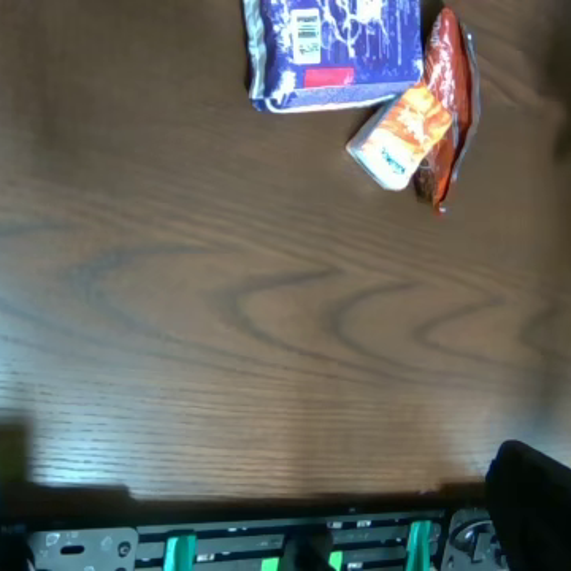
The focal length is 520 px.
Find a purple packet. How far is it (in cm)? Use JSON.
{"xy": [337, 48], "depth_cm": 34.7}
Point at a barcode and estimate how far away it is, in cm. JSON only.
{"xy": [311, 24], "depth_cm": 33.8}
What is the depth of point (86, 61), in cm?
33.5
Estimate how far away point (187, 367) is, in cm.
39.2
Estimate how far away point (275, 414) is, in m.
0.428
